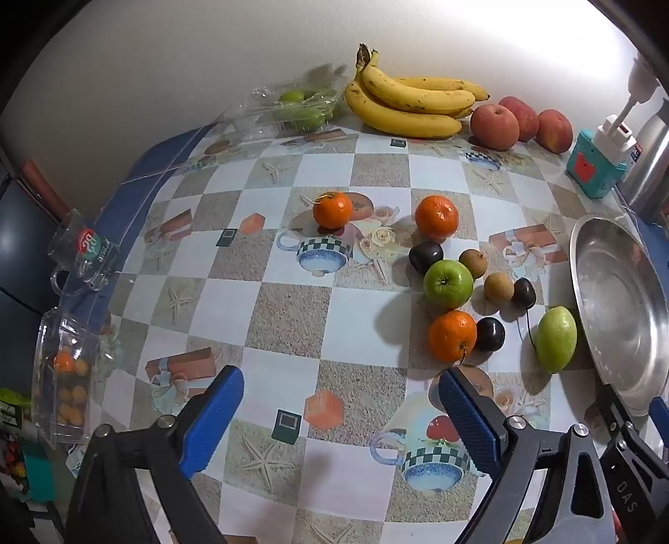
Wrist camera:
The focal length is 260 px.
How far from the camera would you say the spot at (176,325) is? approx. 22.4 cm
At what distance from the camera does the spot at (337,207) appear? approx. 22.2 cm
the spot at (406,144) vs the spot at (330,82), which is further away the spot at (330,82)
Between the spot at (337,207) and the spot at (199,389), how far is it? approx. 20.6 cm
Can you tell how far the spot at (199,389) is from the camera? approx. 19.4 cm
Tell me if the spot at (189,356) is nearer to the camera than 40 cm. yes
Tell me the distance from the viewpoint to the spot at (434,152). approx. 27.6 cm
I want to know how far the spot at (189,356) is from the spot at (176,325). approx. 4.0 cm
